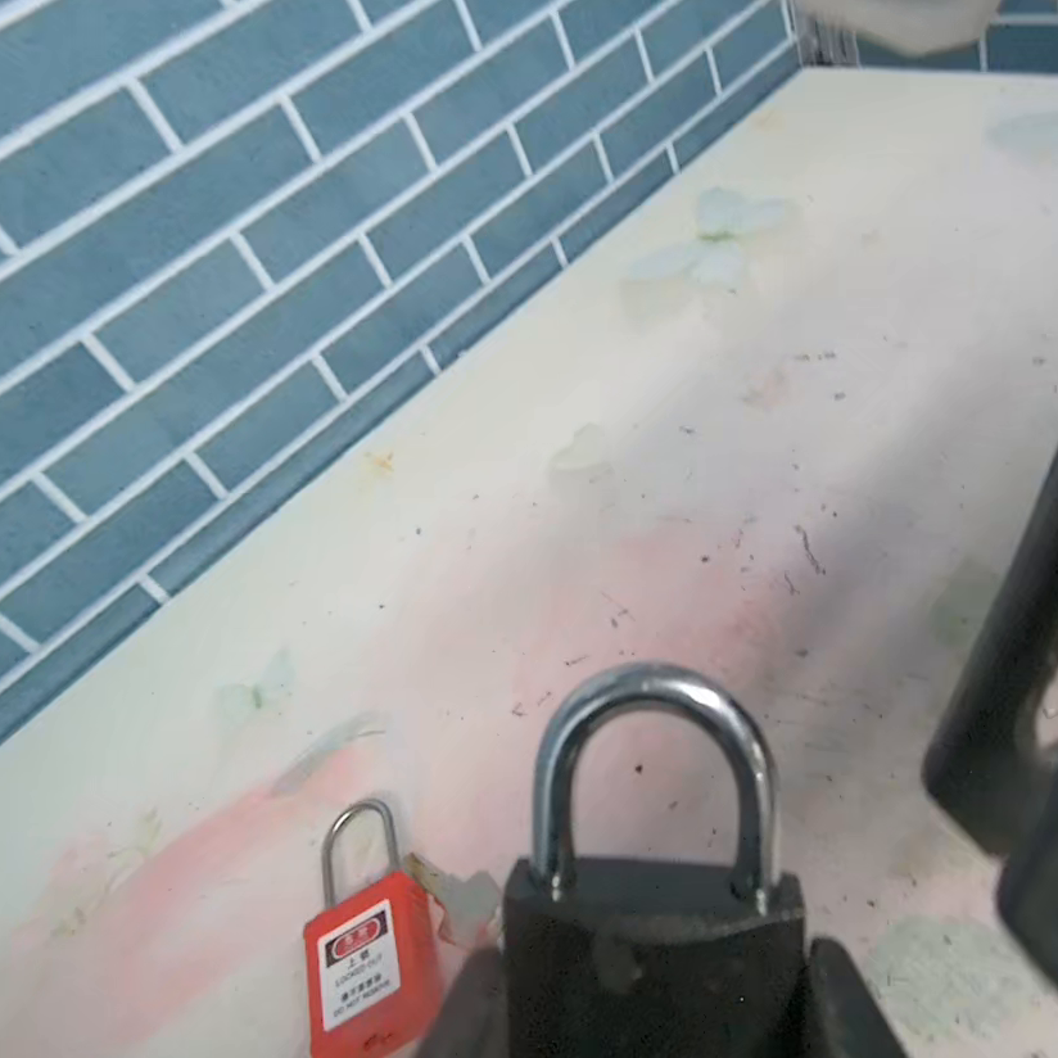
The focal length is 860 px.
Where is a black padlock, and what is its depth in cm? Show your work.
Location: (651, 953)
Edges: (503, 922), (804, 922)
Apparent size = 804 - 503 = 301 px
Physical size ≈ 3.1 cm
Depth = focal length × physical size / apparent size = 860 × 3.1 / 301 = 8.9 cm
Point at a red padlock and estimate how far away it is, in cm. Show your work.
Location: (369, 937)
Edges: (304, 941), (432, 934)
Apparent size = √((432 - 304)² + (941 - 934)²) = 128 px
Physical size ≈ 4.6 cm
Depth = focal length × physical size / apparent size = 860 × 4.6 / 128 = 30.9 cm
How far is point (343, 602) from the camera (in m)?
0.444
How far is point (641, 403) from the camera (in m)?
0.474
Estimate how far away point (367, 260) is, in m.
0.544
